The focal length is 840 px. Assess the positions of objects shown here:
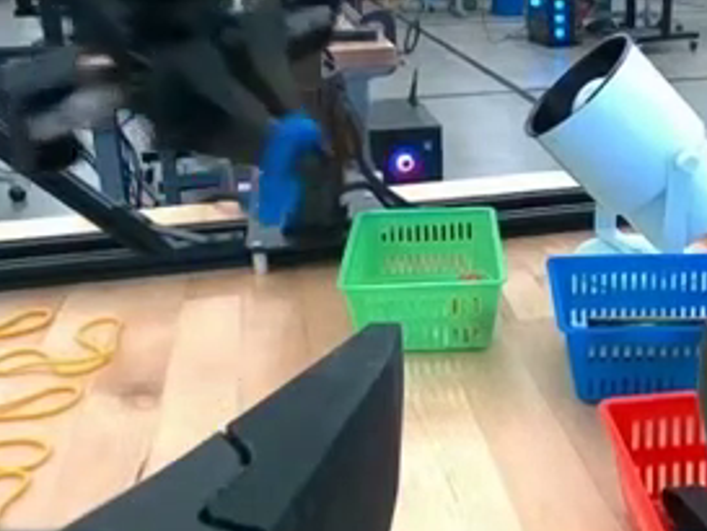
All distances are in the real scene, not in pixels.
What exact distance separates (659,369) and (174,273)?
432 millimetres

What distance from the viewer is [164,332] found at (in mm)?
655

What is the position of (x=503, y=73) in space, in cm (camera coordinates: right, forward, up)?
(81.3, 444.0, 103.5)

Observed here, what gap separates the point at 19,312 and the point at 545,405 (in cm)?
42.8

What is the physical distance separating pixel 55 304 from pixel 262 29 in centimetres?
39.6

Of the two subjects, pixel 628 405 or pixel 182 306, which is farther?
pixel 182 306

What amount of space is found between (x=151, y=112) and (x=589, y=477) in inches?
11.28

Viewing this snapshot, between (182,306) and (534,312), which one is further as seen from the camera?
(182,306)

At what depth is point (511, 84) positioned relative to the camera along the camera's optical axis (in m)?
4.304

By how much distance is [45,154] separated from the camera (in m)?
0.373

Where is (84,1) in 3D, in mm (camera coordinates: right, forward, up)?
(-119, 393, 119)

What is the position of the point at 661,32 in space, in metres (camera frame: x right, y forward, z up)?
(1.865, 4.832, 1.414)

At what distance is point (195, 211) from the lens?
2.855ft

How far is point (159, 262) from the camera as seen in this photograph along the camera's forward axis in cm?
75.7

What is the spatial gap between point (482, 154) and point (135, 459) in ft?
9.330

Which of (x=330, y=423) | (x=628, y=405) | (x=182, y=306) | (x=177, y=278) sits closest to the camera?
(x=330, y=423)

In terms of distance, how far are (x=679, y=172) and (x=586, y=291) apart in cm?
12.0

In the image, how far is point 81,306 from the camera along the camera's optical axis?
70.7 cm

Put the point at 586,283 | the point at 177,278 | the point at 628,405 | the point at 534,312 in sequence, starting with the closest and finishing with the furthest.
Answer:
the point at 628,405
the point at 586,283
the point at 534,312
the point at 177,278

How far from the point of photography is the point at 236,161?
0.398m

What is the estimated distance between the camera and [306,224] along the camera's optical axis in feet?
2.493

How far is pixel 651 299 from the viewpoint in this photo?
0.575 meters

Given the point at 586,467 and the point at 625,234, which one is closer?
the point at 586,467
